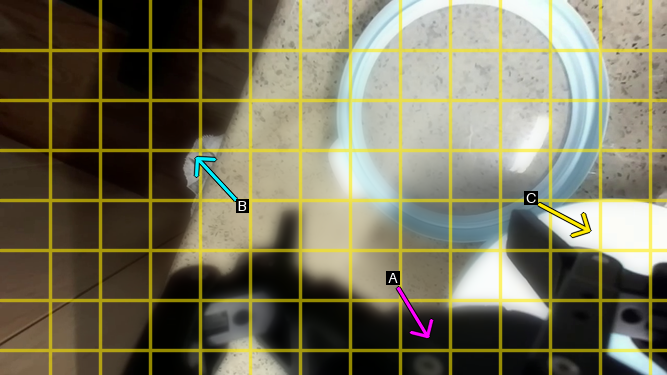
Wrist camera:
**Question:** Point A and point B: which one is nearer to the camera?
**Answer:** Point A.

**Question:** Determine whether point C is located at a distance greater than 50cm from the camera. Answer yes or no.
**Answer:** No.

